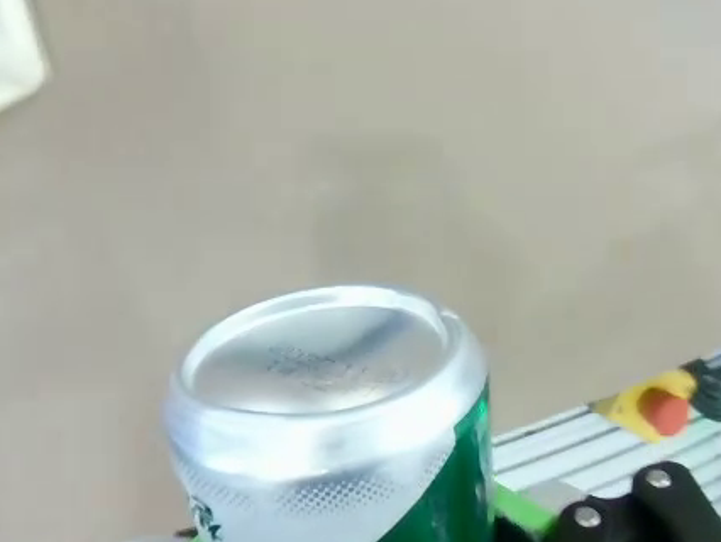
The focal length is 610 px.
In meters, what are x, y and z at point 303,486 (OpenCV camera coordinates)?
(-0.008, 0.031, 0.084)

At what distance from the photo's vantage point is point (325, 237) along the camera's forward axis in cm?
40.8

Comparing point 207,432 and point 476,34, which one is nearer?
point 207,432

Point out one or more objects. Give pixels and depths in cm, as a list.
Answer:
- can (342, 480): 8.4 cm

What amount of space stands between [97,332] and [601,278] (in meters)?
0.366

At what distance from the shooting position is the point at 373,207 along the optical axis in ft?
1.337

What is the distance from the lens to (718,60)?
1.346 ft

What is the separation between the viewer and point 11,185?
0.386 metres

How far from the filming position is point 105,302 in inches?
15.84

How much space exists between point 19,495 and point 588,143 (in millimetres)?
515

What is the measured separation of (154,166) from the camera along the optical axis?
1.288 feet

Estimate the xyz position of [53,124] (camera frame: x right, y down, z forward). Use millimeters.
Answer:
(-212, -105, 383)

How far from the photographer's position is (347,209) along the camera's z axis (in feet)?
1.332

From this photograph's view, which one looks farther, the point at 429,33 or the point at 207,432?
the point at 429,33

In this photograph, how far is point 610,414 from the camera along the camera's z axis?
20.91 inches

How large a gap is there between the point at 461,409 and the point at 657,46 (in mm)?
423

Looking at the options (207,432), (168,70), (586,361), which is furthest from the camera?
(586,361)

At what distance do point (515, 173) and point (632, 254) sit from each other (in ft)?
0.360
